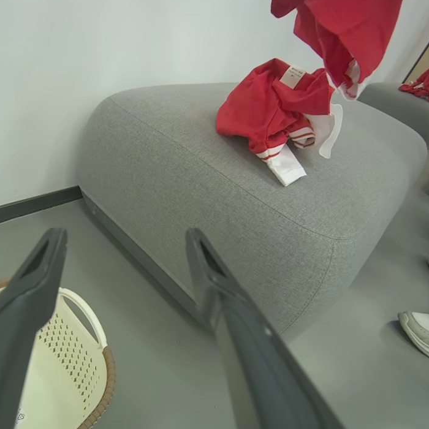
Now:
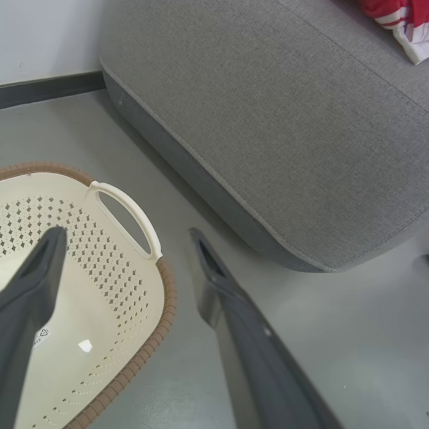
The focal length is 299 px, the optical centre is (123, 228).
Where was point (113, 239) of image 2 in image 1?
[75, 333]
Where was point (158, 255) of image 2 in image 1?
[104, 345]
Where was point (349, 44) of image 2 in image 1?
[234, 177]
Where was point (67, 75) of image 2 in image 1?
[52, 191]
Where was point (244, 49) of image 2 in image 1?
[166, 181]
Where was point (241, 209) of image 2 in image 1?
[188, 297]
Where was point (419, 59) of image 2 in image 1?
[285, 183]
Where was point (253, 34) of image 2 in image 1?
[170, 171]
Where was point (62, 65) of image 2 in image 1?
[48, 185]
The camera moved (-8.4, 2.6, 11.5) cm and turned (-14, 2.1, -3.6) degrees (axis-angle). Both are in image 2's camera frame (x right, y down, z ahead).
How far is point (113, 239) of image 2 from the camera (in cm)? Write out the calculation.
Match in image 1: (75, 333)
Lens distortion: small
Corrected for the turn = (75, 333) rotated by (14, -2.1, 3.6) degrees = (62, 253)
Shift in x = 62 - 113 = -51 px
Pixels from centre = 62 - 123 = -61 px
Depth = (focal length * move right - pixels from centre * move ahead) / shift = (299 * (-8.4) - (-61) * 11.5) / (-51) = (-2511.6 - (-701.5)) / (-51) = -1810.1 / (-51) = 35.5 cm
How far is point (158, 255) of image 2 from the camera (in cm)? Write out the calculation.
Match in image 1: (104, 345)
Lens distortion: small
Corrected for the turn = (104, 345) rotated by (14, -2.1, 3.6) degrees = (90, 265)
Shift in x = 90 - 158 = -68 px
Pixels from centre = 90 - 123 = -33 px
Depth = (focal length * move right - pixels from centre * move ahead) / shift = (299 * (-8.4) - (-33) * 11.5) / (-68) = (-2511.6 - (-379.5)) / (-68) = -2132.1 / (-68) = 31.4 cm
